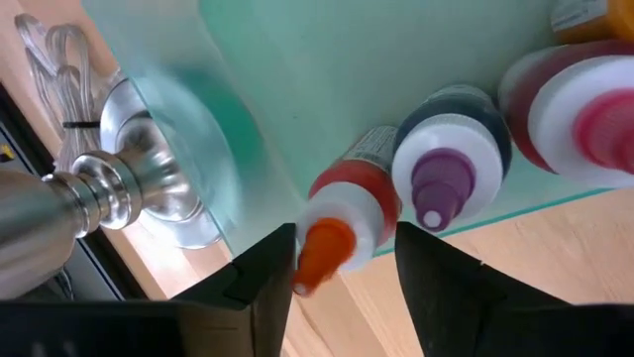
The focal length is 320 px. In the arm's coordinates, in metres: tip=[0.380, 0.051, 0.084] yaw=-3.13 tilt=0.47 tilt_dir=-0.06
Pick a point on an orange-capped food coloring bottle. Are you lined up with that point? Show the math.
Orange-capped food coloring bottle: at (347, 222)
Going straight down, the gripper lands at: (349, 238)
Offset right in the image ≈ 0.002 m
Offset up in the image ≈ 0.009 m
Image right, in the arm's axes = (cos(yaw), sin(yaw)) = (cos(-3.13), sin(-3.13)) = (-1.000, -0.012)
Image up, in the arm's axes = (-sin(yaw), cos(yaw)) = (0.012, -1.000)
Move = offset right × image right + offset up × image up = 0.002 × (-1.000, -0.012) + 0.009 × (0.012, -1.000) = (-0.002, -0.009) m
Goal = tip + move = (0.380, 0.051) + (-0.002, -0.009) = (0.378, 0.042) m
Distance to move = √((-0.002)² + (-0.009)²) = 0.009 m
Lined up (within 0.02 m)? 0.009 < 0.02, so yes
